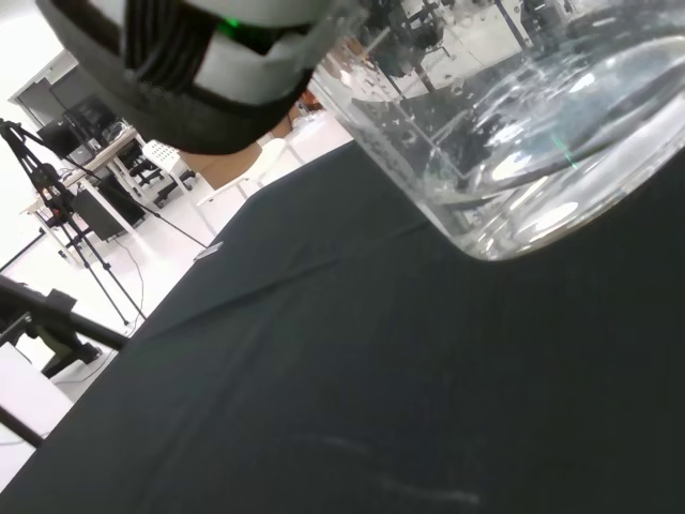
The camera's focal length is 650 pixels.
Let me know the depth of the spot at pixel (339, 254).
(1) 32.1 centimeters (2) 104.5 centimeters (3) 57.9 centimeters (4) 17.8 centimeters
(3)
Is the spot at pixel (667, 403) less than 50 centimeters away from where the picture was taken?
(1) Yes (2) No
(1)
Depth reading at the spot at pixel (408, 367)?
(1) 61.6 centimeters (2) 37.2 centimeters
(2)
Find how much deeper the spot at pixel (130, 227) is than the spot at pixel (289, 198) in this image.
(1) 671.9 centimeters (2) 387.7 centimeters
(2)
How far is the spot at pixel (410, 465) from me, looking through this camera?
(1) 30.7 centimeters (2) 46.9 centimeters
(1)
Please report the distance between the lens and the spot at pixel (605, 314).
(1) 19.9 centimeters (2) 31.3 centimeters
(2)
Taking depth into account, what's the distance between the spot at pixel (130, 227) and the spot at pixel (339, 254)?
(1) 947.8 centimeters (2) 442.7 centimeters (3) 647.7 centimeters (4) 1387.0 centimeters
(2)
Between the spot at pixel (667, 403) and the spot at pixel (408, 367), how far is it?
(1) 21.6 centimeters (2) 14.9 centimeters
(2)
